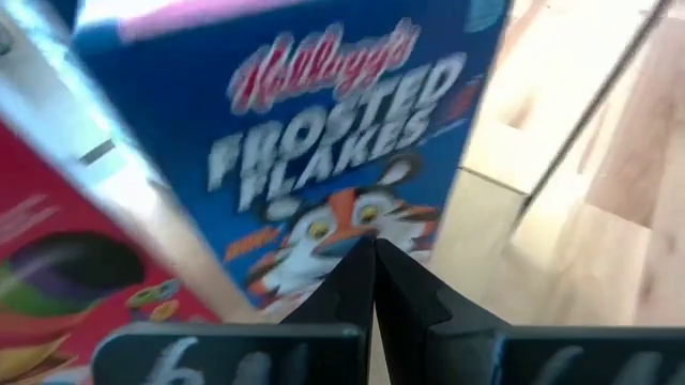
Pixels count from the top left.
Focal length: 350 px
Under 47mm from the camera, the spot at <77, 338>? Answer: no
Need the closer of the spot at <572, 62> and the spot at <637, 221> to the camera. Answer: the spot at <637, 221>
What distance separates the spot at <596, 44> from the camera? Answer: 328mm
I'd like to know how much farther the spot at <538, 147> is than the spot at <524, 280> from where the camera is. Answer: 60mm
